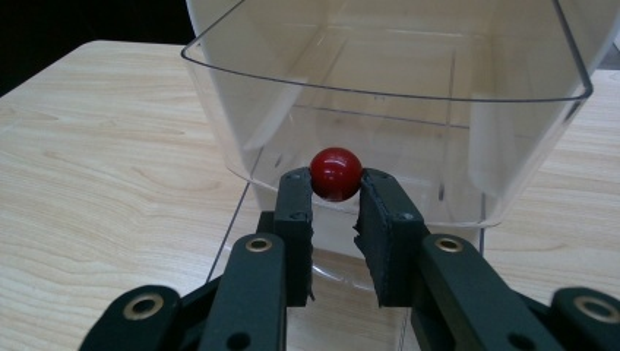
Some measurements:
[request] Estimate the extra distance from the camera to pixel column 66, row 135 compared with pixel column 66, row 204.
(A) 2.9 inches
(B) 4.9 inches
(C) 1.7 inches
[reply] A
[request] Next, the distance between pixel column 18, row 126 and pixel column 66, row 204.
(A) 7.3 inches
(B) 4.7 inches
(C) 3.0 inches
[reply] A
[request] Does pixel column 18, row 126 fall at a range of less than 30 inches from the camera?
(A) Yes
(B) No
[reply] A
[request] Find the depth of pixel column 320, row 291.
(A) 8.6 inches
(B) 13.7 inches
(C) 5.4 inches
(D) 21.9 inches
[reply] A
[request] Quick one: depth of pixel column 182, row 100?
(A) 10.7 inches
(B) 15.4 inches
[reply] B
